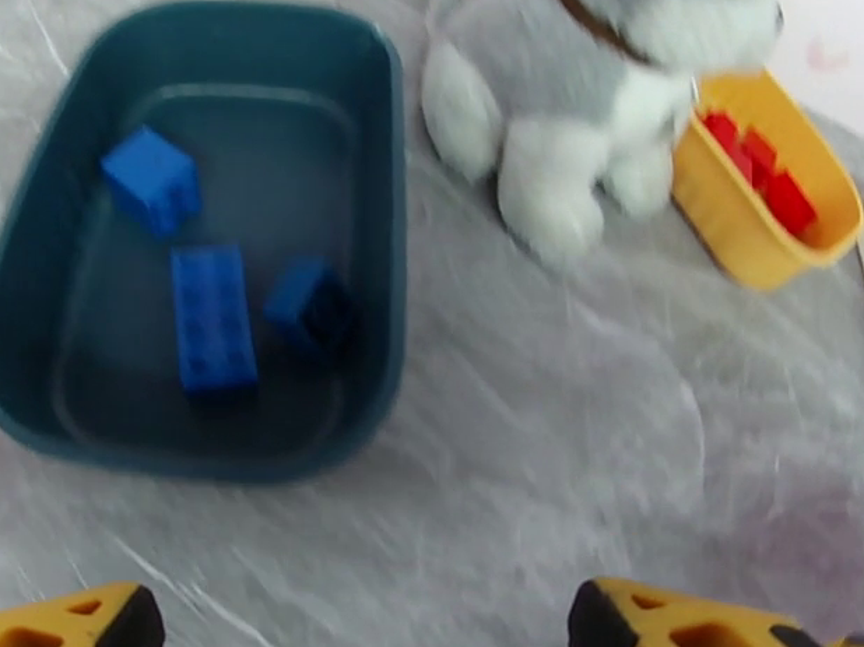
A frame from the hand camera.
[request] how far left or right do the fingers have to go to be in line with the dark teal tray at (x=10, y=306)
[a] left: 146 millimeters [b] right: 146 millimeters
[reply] a
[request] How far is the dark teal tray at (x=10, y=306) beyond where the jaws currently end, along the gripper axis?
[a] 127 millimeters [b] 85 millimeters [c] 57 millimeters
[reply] a
